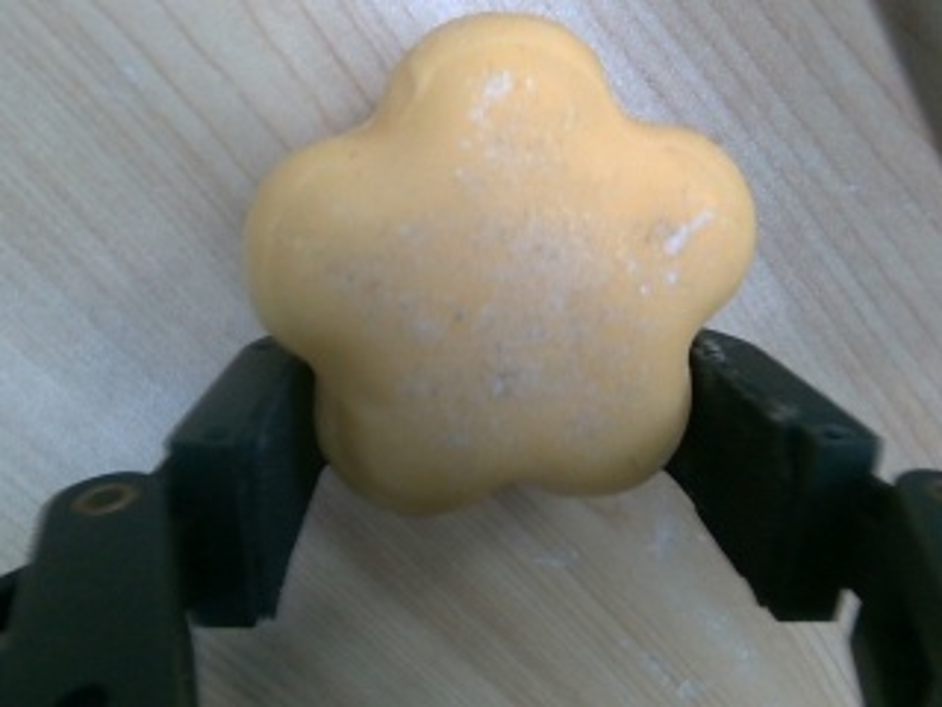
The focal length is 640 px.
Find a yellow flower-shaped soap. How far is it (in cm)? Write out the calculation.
Location: (498, 257)
Edge pixels: (322, 444), (682, 131)
Size in the image = √((682 − 322)² + (444 − 131)²) = 477 px
Real size ≈ 5.7 cm
Depth = focal length × real size ÷ size in the image = 640 × 5.7 ÷ 477 = 7.6 cm
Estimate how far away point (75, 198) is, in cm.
9.7
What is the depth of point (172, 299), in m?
0.102
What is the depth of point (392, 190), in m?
0.069
